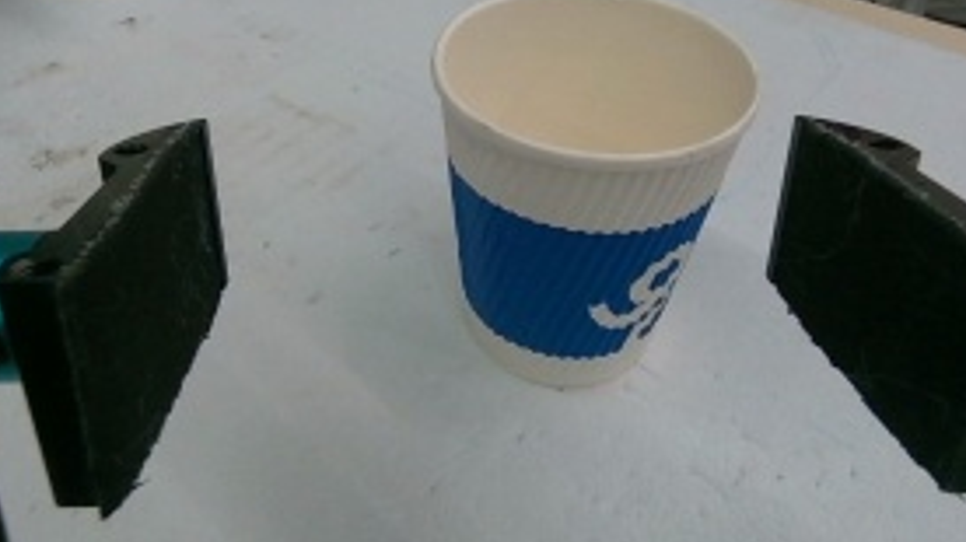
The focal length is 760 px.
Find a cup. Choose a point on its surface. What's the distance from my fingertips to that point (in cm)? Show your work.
Where the fingertips would meet: at (496, 263), depth ≈ 11.2 cm
Cup: at (593, 82), depth ≈ 21.6 cm
Ahead = object depth - fingertip depth = 21.6 - 11.2 = 10.4 cm
Right of the fingertips ≈ 3.6 cm
Down from the fingertips ≈ -4.4 cm
Distance = √(ahead² + right² + down²) = √(10.4² + 3.6² + (-4.4)²) = 11.9 cm
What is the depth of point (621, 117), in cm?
21.8
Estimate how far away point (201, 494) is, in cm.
19.5
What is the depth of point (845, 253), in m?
0.095
